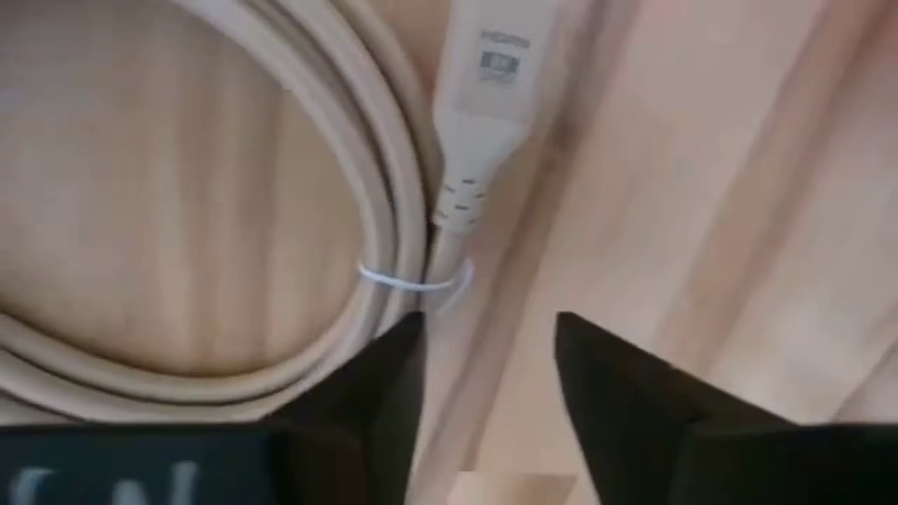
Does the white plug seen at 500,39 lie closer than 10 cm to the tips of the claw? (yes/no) Yes.
